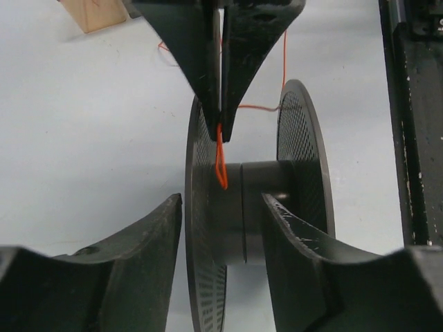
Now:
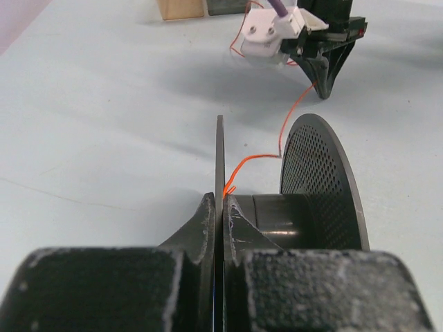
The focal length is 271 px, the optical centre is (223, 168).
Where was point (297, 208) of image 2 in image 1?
moved
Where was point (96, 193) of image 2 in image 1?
[54, 231]
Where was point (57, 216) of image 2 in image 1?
hidden
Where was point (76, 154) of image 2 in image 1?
[24, 196]
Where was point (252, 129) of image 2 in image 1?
hidden
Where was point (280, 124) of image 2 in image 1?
hidden
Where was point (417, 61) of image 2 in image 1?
[345, 24]
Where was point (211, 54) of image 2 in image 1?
[142, 60]
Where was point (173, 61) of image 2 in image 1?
[104, 76]
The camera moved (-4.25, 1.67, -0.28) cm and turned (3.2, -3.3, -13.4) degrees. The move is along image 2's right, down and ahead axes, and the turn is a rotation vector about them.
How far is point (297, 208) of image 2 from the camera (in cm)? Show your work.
Same point in image 1: it moved, so can't triangulate
Depth ≈ 18.4 cm
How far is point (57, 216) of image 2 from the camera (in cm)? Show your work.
Same point in image 1: hidden, so can't triangulate
Depth ≈ 33.1 cm
